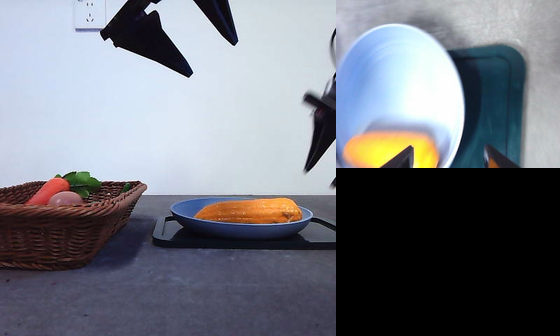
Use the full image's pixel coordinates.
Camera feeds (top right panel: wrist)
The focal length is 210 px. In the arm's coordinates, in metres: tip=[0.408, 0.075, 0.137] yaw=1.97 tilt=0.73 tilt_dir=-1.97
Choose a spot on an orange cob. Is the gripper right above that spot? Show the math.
Orange cob: pixel (384, 153)
Where the gripper would land: (502, 142)
Gap right in the picture ≈ -0.112 m
Gap up in the picture ≈ -0.014 m
Picture right, in the arm's axes = (cos(yaw), sin(yaw)) = (cos(1.97), sin(1.97)) = (-0.389, 0.921)
Picture up, in the arm's axes = (-sin(yaw), cos(yaw)) = (-0.921, -0.389)
Move = gap right × picture right + gap up × picture up = -0.112 × (-0.389, 0.921) + (-0.014) × (-0.921, -0.389) = (0.056, -0.098) m
New position = tip + move = (0.408, 0.075) + (0.056, -0.098) = (0.464, -0.023) m
Distance to move = √(0.056² + (-0.098)²) = 0.113 m
Lined up (within 0.02 m)? 0.113 ≥ 0.02, so no
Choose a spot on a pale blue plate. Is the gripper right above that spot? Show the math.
Pale blue plate: pixel (394, 69)
Where the gripper would land: (502, 142)
Gap right in the picture ≈ -0.135 m
Gap up in the picture ≈ 0.087 m
Picture right, in the arm's axes = (cos(yaw), sin(yaw)) = (cos(1.97), sin(1.97)) = (-0.389, 0.921)
Picture up, in the arm's axes = (-sin(yaw), cos(yaw)) = (-0.921, -0.389)
Move = gap right × picture right + gap up × picture up = -0.135 × (-0.389, 0.921) + 0.087 × (-0.921, -0.389) = (-0.028, -0.158) m
New position = tip + move = (0.408, 0.075) + (-0.028, -0.158) = (0.380, -0.083) m
Distance to move = √((-0.028)² + (-0.158)²) = 0.160 m
Lined up (within 0.02 m)? 0.160 ≥ 0.02, so no
